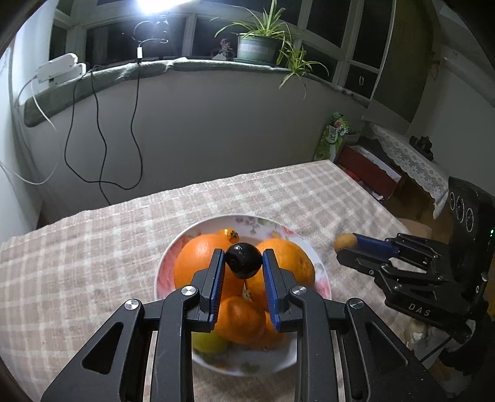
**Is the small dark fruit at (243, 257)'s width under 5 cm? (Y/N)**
Y

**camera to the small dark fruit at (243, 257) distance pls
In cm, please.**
11.3 cm

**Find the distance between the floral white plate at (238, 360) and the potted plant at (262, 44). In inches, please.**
28.7 in

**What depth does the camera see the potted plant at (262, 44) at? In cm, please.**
44.6 cm

